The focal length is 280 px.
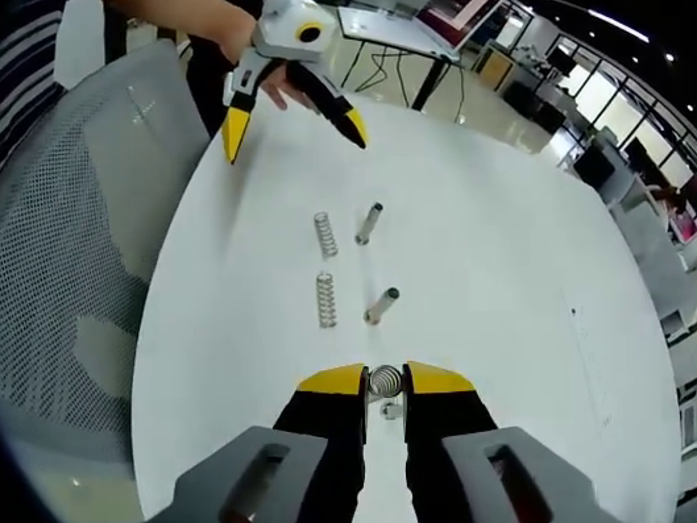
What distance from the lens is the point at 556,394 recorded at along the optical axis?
0.853ft

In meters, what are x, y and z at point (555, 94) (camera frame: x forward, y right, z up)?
(3.170, 3.509, 2.882)

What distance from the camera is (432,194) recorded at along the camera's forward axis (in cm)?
40.2

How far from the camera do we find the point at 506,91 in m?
3.62

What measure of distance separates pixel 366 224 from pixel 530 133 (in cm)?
436.4

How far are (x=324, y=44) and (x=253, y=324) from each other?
0.938 ft

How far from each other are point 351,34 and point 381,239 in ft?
1.40

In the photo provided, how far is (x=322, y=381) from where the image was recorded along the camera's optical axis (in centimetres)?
9.4

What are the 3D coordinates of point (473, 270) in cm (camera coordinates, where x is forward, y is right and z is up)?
(33.9, 16.2, -1.3)

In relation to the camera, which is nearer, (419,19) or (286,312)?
(286,312)

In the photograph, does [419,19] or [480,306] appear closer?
[480,306]

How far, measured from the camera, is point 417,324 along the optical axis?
27.7cm

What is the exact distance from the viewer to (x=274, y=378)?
0.709 feet

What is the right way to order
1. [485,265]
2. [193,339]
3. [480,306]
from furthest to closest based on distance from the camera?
[485,265] → [480,306] → [193,339]

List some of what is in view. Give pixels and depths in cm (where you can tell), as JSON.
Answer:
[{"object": "grey mesh chair", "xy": [62, 221]}, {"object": "held spring", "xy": [386, 380], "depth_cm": 12.0}]

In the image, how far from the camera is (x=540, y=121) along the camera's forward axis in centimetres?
358.0

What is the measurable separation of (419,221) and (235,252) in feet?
0.77

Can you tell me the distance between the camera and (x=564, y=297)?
14.31 inches
